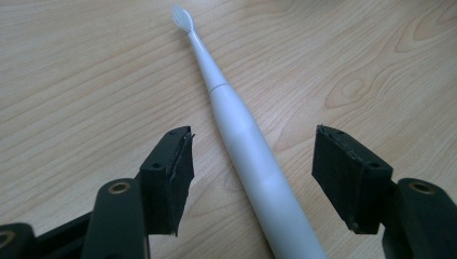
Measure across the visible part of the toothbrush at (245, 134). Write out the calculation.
True size: about 2.4 cm
Edges: (225, 145), (259, 128)
Apparent size = sqrt((259 - 225)^2 + (145 - 128)^2) = 38 px
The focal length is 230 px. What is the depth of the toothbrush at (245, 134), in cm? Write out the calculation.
Distance from the camera = focal length * true size / apparent size = 230 * 2.4 / 38 = 14.5 cm
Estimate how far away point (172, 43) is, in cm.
19.2
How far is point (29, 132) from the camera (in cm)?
15.3
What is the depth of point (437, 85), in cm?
19.8
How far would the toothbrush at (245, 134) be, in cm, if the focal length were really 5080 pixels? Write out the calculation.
Distance from the camera = focal length * true size / apparent size = 5080 * 2.4 / 38 = 320.8 cm
